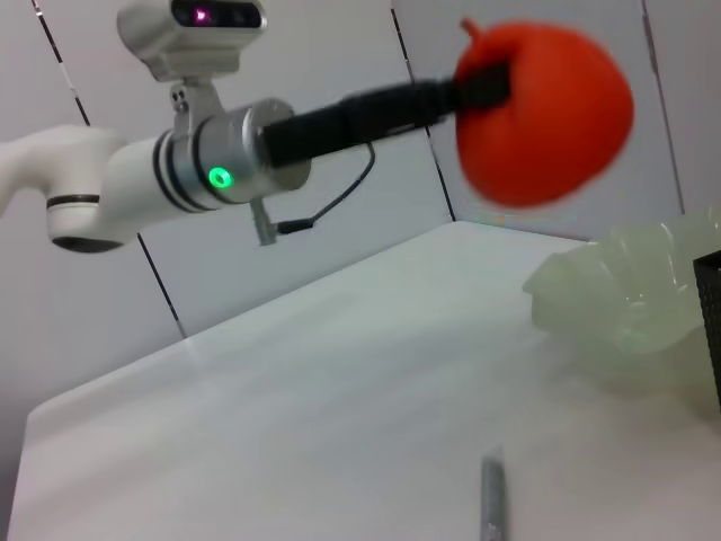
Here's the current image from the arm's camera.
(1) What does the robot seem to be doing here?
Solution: Moving a red object, perhaps to a bowl
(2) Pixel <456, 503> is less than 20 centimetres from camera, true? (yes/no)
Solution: No
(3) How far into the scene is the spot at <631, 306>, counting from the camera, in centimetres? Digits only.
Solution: 54.7
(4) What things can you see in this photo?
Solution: A white robot arm with a black gripper, a red fruit-like object, a pale green wavy-edged bowl, a thin grey object, part of a black item and a white table.
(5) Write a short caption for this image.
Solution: Robot arm at work over a white table
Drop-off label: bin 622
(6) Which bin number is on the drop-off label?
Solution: The drop-off label says bin 622.
